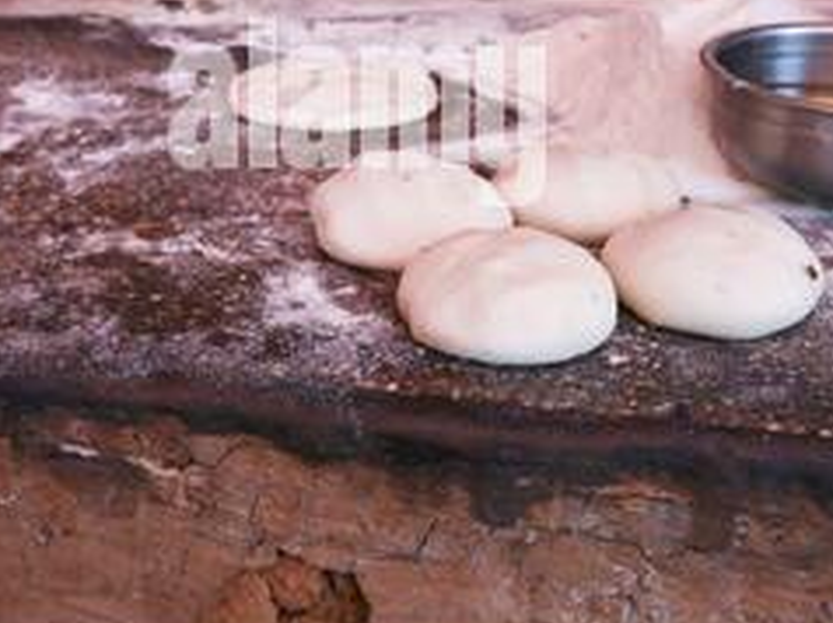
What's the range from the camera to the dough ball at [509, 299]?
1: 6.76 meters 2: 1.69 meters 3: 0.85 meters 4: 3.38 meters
3
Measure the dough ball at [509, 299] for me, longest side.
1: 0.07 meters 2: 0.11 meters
2
